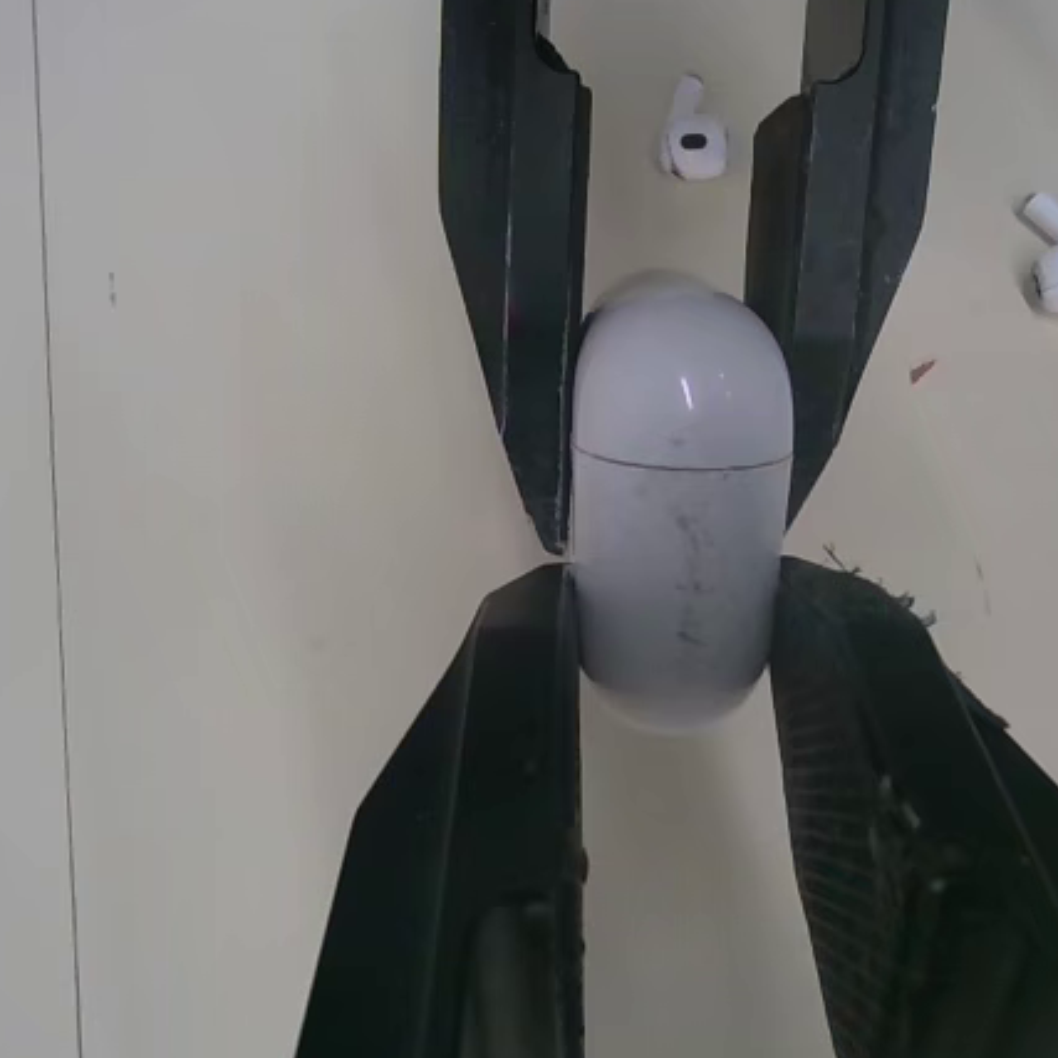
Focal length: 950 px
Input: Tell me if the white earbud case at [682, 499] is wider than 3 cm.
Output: No
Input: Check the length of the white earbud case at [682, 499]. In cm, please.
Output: 4.1 cm
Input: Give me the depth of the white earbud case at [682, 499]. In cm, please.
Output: 8.2 cm
